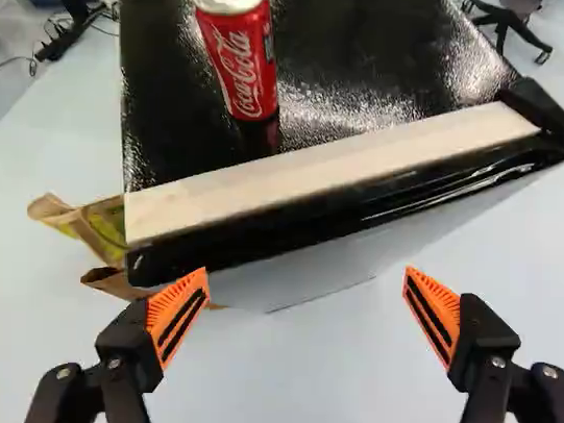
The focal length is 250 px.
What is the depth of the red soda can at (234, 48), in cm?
21.3
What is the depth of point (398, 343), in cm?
90.9
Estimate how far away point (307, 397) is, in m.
0.842
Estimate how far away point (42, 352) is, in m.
0.872
